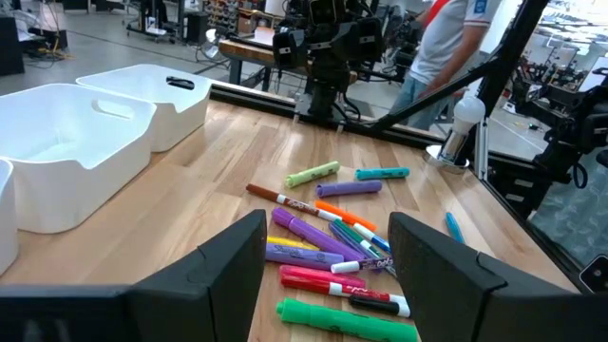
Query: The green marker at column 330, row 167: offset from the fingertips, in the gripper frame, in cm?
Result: Right: 2.9 centimeters, then down: 11.1 centimeters, then forward: 39.4 centimeters
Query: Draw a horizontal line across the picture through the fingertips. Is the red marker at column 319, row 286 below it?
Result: Yes
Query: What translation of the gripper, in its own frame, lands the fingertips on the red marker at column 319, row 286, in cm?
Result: Right: 0.2 centimeters, then down: 14.3 centimeters, then forward: 13.9 centimeters
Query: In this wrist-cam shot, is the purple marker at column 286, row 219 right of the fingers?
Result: No
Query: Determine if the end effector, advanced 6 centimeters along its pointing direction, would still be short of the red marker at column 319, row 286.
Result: Yes
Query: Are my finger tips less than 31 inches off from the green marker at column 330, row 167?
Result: Yes
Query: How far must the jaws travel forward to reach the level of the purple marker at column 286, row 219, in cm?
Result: 23.0 centimeters
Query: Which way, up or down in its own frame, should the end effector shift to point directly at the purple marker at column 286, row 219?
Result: Down
